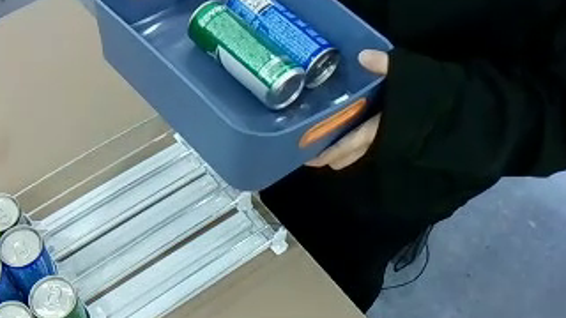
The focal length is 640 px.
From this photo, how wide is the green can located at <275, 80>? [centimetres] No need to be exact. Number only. 5
